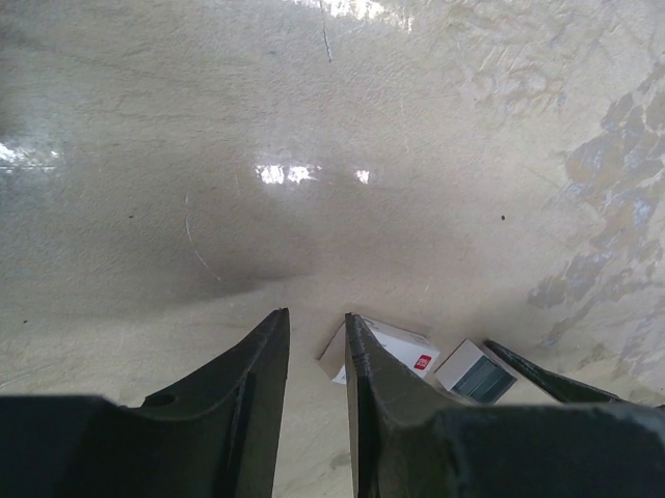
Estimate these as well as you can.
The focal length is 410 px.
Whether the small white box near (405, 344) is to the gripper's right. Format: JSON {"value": true}
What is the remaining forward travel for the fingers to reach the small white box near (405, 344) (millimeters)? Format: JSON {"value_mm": 15}
